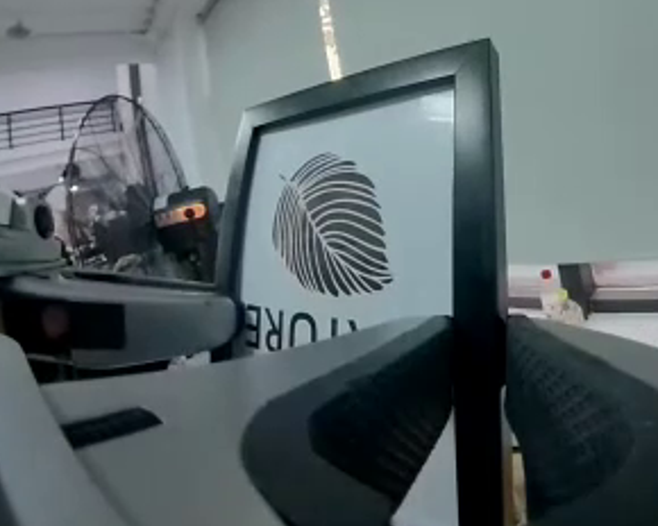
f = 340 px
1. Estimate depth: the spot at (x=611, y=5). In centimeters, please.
56.3 cm
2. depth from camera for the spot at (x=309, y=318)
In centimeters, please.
16.1 cm
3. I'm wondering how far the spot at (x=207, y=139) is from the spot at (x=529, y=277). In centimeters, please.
318.7 cm
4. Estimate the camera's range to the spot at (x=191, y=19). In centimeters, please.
307.9 cm
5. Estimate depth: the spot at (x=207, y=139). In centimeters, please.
345.2 cm
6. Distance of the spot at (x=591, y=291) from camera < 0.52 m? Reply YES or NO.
NO
